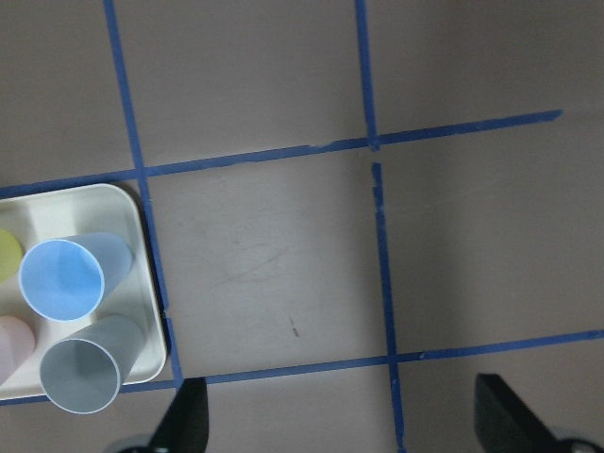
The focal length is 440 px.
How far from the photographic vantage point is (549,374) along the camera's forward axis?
0.482m

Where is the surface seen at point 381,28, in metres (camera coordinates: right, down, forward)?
(0.074, -0.192, 0.421)

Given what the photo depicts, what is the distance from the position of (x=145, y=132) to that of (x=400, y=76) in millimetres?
261

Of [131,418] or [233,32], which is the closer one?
[233,32]

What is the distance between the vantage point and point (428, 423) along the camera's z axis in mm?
498

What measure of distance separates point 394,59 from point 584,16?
0.600 ft

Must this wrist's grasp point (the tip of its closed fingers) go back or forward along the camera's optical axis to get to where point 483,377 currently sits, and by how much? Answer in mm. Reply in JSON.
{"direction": "back", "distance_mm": 20}

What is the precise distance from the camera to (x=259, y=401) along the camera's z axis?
19.66 inches

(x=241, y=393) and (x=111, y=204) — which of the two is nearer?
(x=111, y=204)

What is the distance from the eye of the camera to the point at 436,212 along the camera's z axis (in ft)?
1.485

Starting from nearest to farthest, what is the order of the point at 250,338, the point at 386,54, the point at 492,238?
the point at 386,54, the point at 492,238, the point at 250,338

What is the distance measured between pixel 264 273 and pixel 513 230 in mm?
264

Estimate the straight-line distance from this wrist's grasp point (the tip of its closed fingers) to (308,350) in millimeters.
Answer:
335

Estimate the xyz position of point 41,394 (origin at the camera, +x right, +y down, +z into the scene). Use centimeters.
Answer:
(-29.9, 18.9, 49.6)

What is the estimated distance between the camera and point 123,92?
0.439m

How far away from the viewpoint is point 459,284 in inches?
18.36

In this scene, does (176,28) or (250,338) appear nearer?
(176,28)

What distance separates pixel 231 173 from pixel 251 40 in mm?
131

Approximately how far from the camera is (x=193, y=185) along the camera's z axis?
0.455 m

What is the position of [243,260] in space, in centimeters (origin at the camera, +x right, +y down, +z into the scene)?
(-6.5, 3.4, 46.8)

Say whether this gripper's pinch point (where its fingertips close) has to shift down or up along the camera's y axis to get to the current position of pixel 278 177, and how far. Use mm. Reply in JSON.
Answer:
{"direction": "up", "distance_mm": 109}

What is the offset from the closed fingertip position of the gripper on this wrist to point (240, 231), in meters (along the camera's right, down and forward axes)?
(-0.081, -0.054, 0.303)

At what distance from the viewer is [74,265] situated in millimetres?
450

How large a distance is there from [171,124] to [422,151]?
0.255 meters

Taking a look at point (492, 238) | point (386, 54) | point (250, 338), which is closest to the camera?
point (386, 54)

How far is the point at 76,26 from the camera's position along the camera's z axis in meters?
0.429

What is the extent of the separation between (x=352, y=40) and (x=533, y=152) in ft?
0.696
